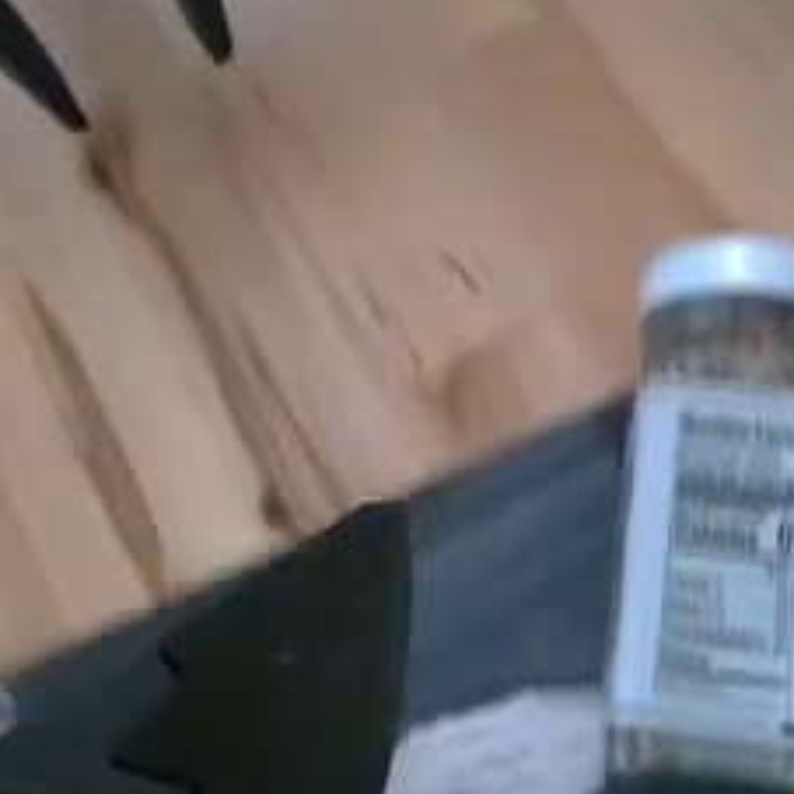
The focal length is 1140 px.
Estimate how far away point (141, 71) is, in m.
0.307
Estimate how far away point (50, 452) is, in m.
0.260
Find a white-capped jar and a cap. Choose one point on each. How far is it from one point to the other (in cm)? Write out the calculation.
White-capped jar: pixel (739, 568), depth ≈ 20.1 cm
Cap: pixel (771, 267), depth ≈ 22.5 cm
Offset in the image plane ≈ 5.6 cm
Depth offset = 22.5 − 20.1 = 2.4 cm
Total distance = √(offset in the image plane² + depth offset²) = √(5.6² + 2.4²) = 6.1 cm
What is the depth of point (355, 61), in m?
0.311
